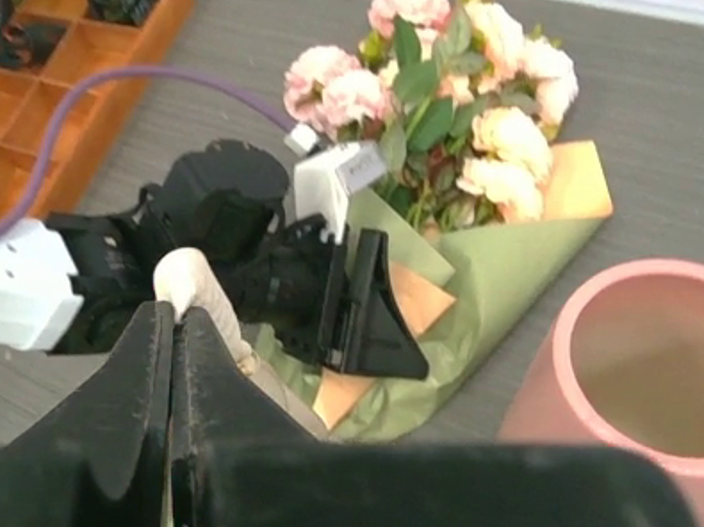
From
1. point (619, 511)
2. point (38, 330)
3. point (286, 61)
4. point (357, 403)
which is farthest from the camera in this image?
point (286, 61)

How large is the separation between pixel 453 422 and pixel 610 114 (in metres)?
0.302

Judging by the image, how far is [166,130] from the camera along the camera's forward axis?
0.755 m

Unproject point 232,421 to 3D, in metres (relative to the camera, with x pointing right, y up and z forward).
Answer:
(-0.014, -0.018, 0.088)

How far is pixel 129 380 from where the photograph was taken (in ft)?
0.324

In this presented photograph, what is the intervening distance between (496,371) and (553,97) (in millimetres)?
227

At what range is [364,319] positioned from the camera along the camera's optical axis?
532mm

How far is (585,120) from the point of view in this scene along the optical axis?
27.83 inches

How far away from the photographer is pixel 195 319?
0.430 feet

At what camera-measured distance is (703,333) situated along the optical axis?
0.361 metres

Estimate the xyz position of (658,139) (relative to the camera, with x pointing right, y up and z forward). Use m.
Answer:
(0.243, 0.103, 0.691)

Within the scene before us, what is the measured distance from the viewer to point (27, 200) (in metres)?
0.443

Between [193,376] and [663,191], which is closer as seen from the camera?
[193,376]

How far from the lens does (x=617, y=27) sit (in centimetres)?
74.9

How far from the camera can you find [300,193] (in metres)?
0.544

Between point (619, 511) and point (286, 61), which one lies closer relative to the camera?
point (619, 511)

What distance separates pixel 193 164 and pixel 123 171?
33.0 cm

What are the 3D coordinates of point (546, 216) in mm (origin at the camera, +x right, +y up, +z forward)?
(147, 38, 652)

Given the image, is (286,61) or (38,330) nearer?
(38,330)

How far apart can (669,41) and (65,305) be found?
0.585 meters

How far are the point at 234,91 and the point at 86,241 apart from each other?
0.340m

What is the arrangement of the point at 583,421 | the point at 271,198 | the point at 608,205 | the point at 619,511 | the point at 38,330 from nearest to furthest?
1. the point at 619,511
2. the point at 583,421
3. the point at 38,330
4. the point at 271,198
5. the point at 608,205
